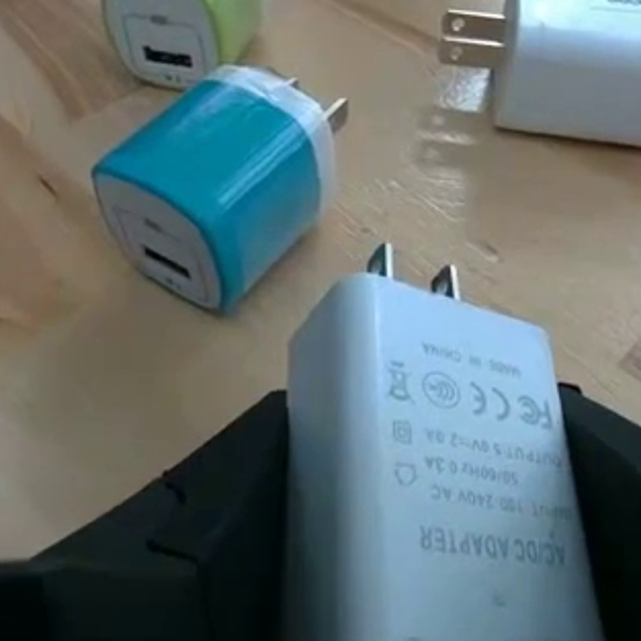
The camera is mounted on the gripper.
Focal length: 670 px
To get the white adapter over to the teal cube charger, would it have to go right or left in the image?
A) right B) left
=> B)
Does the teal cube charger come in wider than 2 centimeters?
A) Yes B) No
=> A)
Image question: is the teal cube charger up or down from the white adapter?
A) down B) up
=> B)
